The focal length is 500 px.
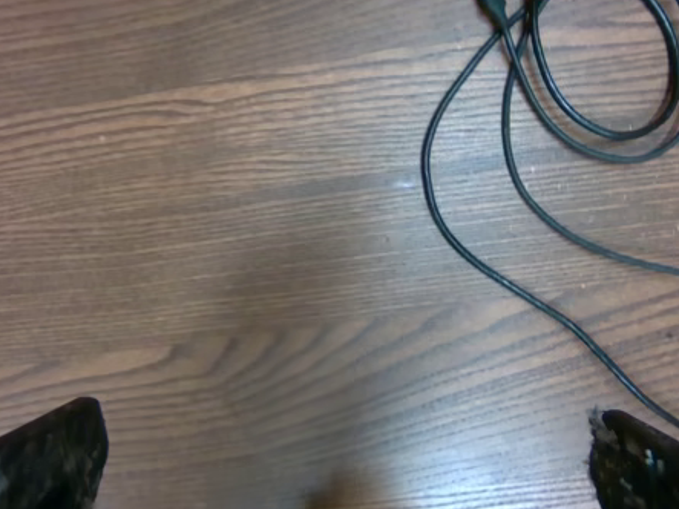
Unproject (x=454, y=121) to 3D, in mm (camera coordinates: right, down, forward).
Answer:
(72, -83, 308)

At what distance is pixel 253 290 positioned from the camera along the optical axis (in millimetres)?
324

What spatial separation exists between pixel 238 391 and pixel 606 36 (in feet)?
1.059

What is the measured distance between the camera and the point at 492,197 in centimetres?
31.0

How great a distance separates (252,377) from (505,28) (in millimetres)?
271

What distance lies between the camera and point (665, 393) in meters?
0.311

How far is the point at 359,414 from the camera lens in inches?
12.81

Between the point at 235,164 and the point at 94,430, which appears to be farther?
the point at 235,164

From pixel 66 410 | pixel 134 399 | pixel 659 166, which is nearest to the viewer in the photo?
pixel 66 410

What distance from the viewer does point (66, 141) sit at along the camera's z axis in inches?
12.80

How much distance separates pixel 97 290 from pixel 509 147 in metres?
0.280

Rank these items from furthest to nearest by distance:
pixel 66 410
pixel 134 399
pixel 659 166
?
1. pixel 134 399
2. pixel 659 166
3. pixel 66 410

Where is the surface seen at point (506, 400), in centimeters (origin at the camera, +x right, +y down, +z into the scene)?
(10.8, 9.5, 31.8)

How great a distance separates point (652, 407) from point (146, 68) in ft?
1.274

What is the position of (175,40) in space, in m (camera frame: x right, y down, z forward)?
(-0.103, -0.135, 0.316)

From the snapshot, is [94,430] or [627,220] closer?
[94,430]

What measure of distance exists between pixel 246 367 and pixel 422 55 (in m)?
0.227

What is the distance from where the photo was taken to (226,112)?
1.040 ft

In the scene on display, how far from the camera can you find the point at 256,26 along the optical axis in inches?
12.29

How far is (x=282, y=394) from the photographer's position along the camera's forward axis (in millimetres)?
328

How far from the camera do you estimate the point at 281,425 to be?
1.080 ft

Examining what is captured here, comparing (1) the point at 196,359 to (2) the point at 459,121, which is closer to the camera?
(2) the point at 459,121

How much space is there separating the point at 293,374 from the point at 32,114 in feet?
0.782
